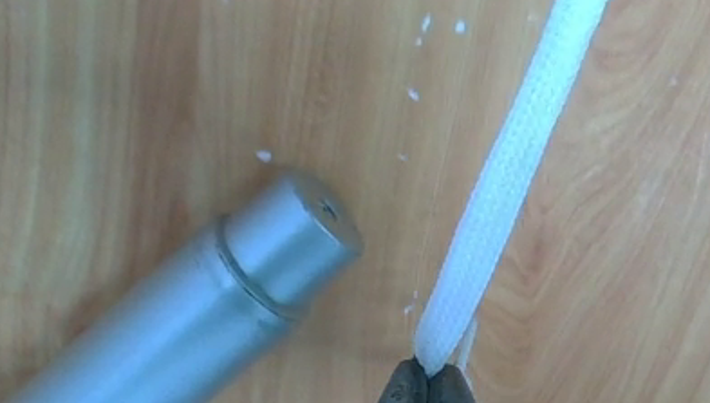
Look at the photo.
How far does the camera sit from the surface at (8, 93) in centimeters?
Approx. 18.9 centimeters.
Say how far the surface at (170, 262) is from the surface at (165, 335). I need it in centimeters.
Approx. 1.6 centimeters.
Find the distance between the surface at (694, 121) and the camera. I need it in centimeters.
Approx. 17.7 centimeters.
Where along the depth axis is the surface at (170, 262), counting from the camera in centimeters?
Approx. 17.9 centimeters.
Depth reading at the surface at (165, 335) in centimeters?
Approx. 17.4 centimeters.
does the surface at (674, 94) exceed 8 centimeters in distance from the camera
Yes.
